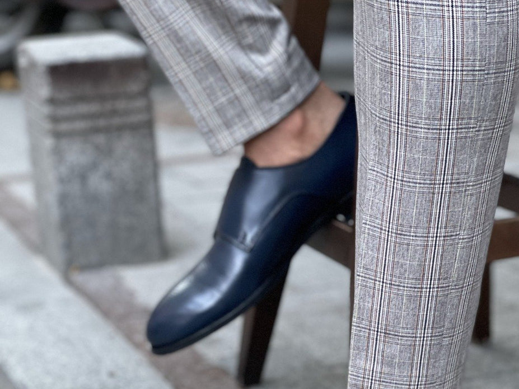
Depth estimate for the surface at <174, 261>, please. I need it in m.
=> 2.38
Depth estimate for the wooden chair leg @ <257, 336>, please. I need it in m.
=> 1.71
Depth estimate for the dark wood furniture leg @ <483, 309>, please. I need it in m.
=> 1.79
Depth estimate for the surface at <124, 197>, please. I need it in m.
=> 2.36
Depth estimate for the stone bollard @ <91, 149>, please. I need it in m.
=> 2.33
